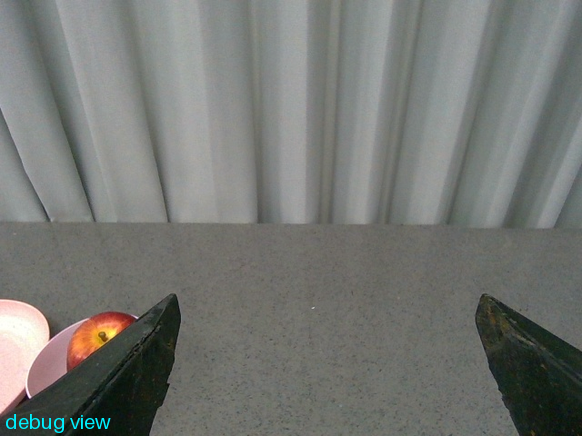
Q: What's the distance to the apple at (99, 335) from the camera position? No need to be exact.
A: I'd estimate 0.33 metres.
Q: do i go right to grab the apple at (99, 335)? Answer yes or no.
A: No.
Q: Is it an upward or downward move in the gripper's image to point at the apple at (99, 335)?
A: In the picture, down.
